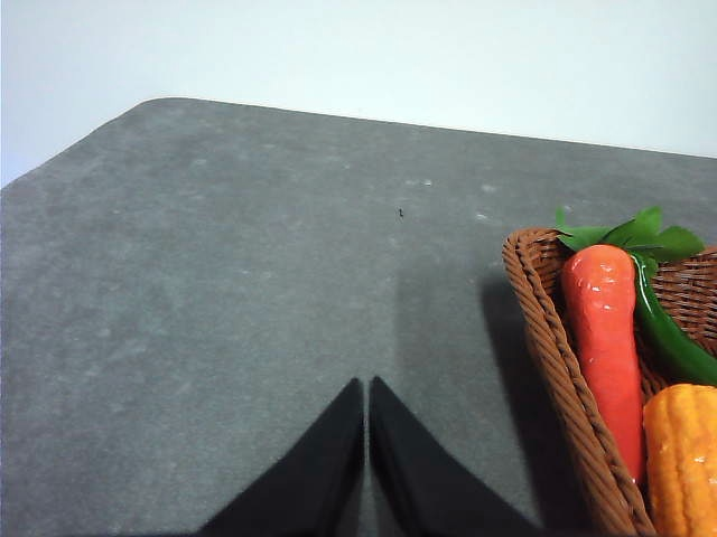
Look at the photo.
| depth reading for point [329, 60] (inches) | 27.0 |
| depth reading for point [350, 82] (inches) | 27.6 |
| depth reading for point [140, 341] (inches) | 12.1 |
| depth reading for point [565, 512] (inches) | 9.4 |
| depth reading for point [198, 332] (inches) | 12.5 |
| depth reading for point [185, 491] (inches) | 9.0 |
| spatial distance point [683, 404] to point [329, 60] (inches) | 23.8 |
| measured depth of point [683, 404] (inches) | 8.8 |
